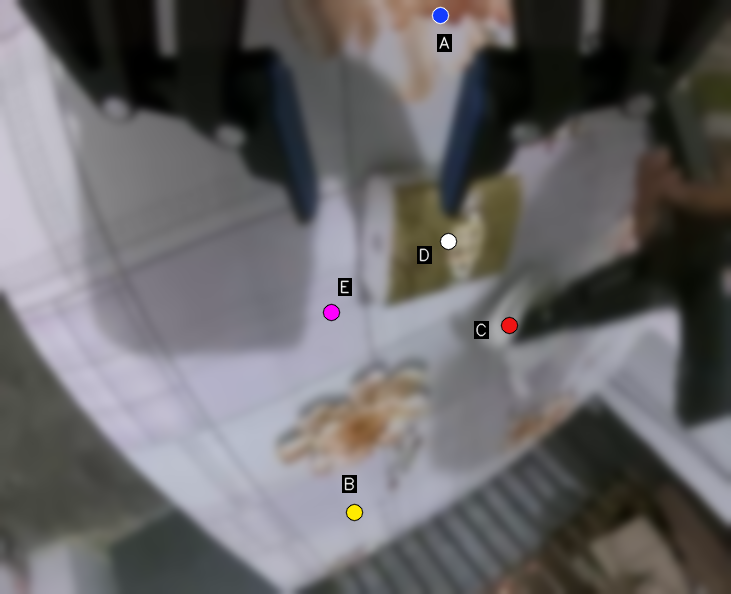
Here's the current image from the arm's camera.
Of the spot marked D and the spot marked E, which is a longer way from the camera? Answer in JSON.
{"estimate": "spot marked E"}
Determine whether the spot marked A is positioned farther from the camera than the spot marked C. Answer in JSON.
{"estimate": false}
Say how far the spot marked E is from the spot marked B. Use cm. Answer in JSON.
{"estimate_cm": 24.5}
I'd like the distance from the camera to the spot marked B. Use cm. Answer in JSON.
{"estimate_cm": 33.7}
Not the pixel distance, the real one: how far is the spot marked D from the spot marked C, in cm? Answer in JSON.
{"estimate_cm": 11.5}
